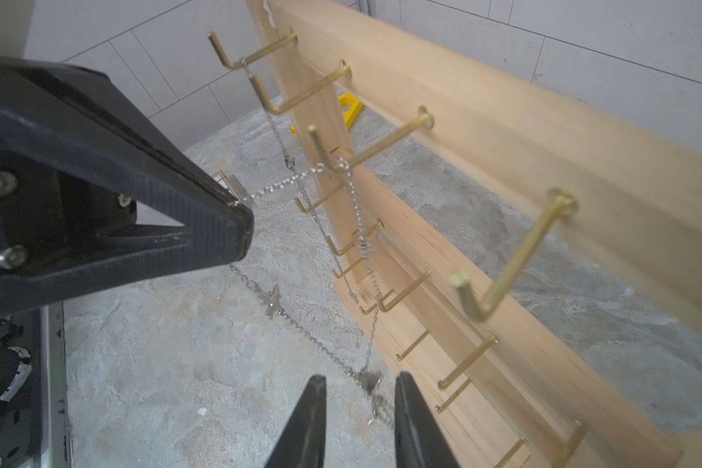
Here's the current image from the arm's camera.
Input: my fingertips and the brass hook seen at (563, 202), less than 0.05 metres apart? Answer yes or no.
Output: no
